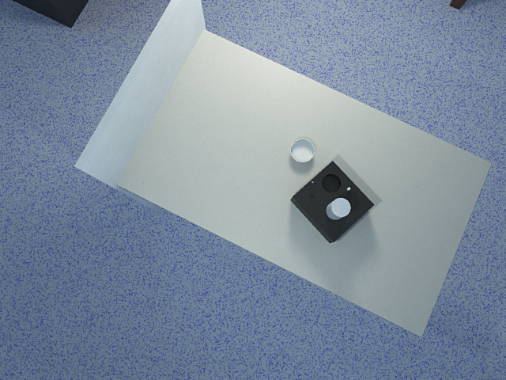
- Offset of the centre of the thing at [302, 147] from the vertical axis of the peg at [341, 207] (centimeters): 18.5 cm
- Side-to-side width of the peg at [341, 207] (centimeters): 4.6 cm
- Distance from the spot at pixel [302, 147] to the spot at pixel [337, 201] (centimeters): 22.0 cm
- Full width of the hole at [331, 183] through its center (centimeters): 4.9 cm
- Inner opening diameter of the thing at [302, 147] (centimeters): 6.3 cm
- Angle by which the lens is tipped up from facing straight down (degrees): 10°
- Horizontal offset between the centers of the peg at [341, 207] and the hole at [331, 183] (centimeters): 7.2 cm
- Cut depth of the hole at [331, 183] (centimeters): 2.1 cm
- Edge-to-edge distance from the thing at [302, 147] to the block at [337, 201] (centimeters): 4.4 cm
